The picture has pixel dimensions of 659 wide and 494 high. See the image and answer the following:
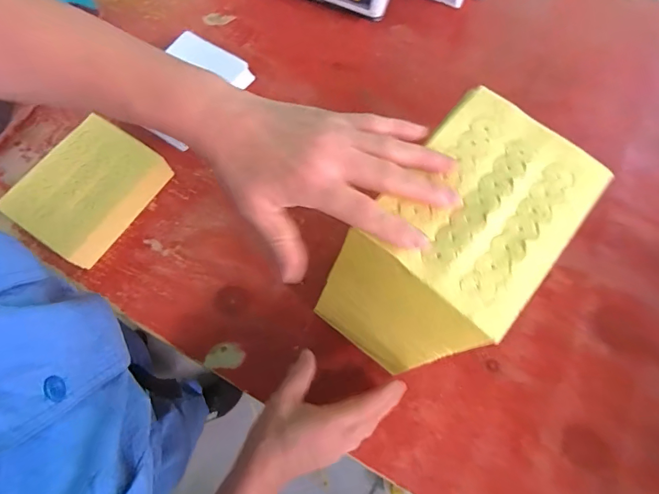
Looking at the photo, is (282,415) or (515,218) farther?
(282,415)

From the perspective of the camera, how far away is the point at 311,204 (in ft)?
0.855

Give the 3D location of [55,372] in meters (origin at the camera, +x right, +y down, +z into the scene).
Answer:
(-0.172, 0.079, 0.240)

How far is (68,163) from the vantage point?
1.507ft

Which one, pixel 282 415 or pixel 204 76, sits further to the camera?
pixel 282 415

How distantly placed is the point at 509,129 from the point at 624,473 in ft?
1.351

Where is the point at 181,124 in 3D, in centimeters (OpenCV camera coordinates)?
(-10.0, -8.2, 26.1)

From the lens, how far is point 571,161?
11.88 inches

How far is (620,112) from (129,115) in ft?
2.247

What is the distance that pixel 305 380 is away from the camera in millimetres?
388

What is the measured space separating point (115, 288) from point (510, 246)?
0.425 m

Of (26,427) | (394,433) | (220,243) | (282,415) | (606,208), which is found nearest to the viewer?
(26,427)

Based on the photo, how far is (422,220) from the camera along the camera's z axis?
10.91 inches

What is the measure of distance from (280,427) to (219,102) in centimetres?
28.1

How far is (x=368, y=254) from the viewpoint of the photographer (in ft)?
0.928

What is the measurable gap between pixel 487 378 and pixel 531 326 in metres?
0.090

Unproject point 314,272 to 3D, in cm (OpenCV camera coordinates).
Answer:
(-2.0, 3.2, 49.4)

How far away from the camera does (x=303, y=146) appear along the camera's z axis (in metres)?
0.260

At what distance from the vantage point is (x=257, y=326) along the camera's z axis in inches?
18.41

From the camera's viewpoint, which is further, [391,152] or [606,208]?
[606,208]

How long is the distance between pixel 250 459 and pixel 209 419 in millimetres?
949

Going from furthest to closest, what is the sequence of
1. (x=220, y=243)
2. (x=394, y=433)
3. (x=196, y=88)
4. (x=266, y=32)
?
1. (x=266, y=32)
2. (x=220, y=243)
3. (x=394, y=433)
4. (x=196, y=88)

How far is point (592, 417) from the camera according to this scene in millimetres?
466
